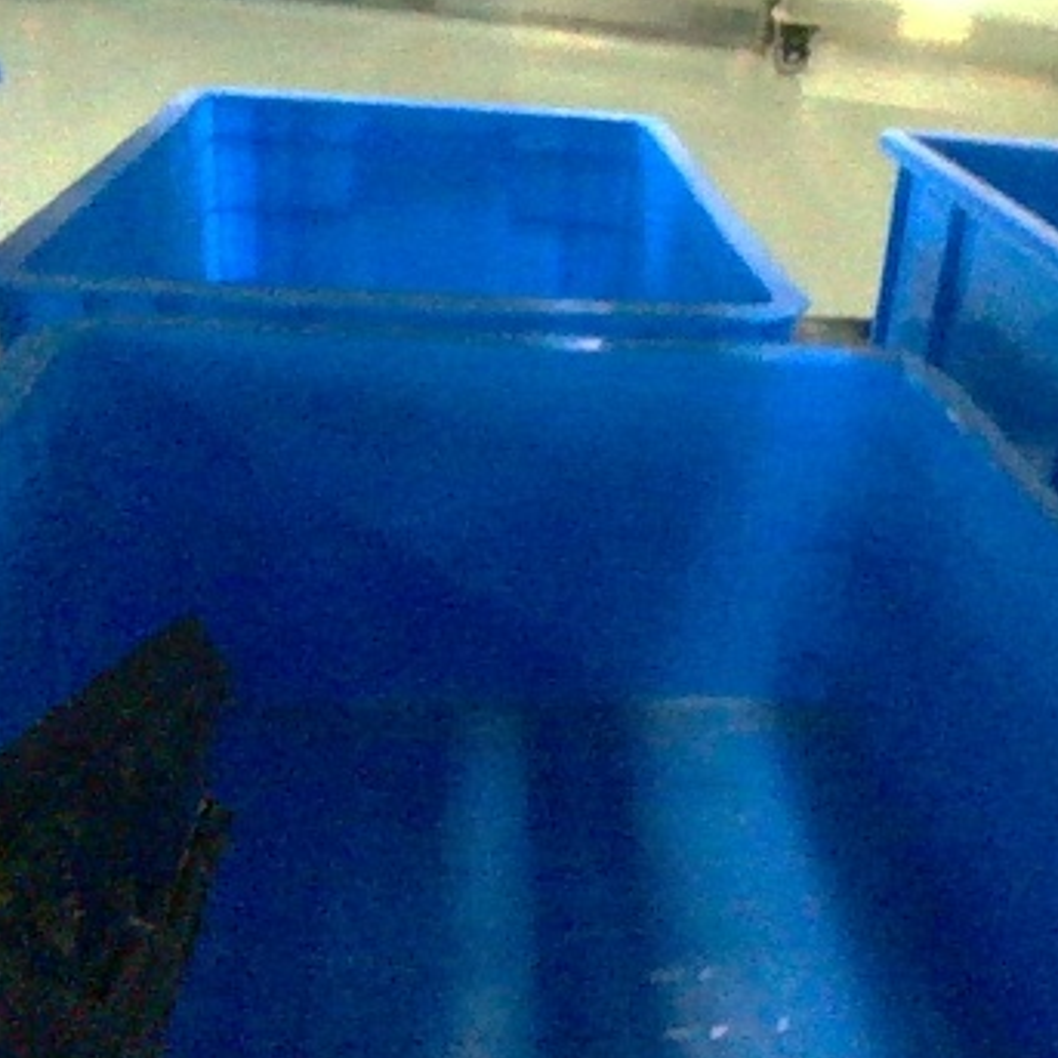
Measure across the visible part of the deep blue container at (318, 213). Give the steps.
Physical span ≈ 32.3 cm
Edge pixels: (45, 210), (739, 219)
Span in pixels = sqrt((739 - 45)^2 + (219 - 210)^2) = 694 px
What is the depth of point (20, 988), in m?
0.069
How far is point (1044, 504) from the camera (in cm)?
37.2
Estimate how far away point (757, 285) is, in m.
0.541
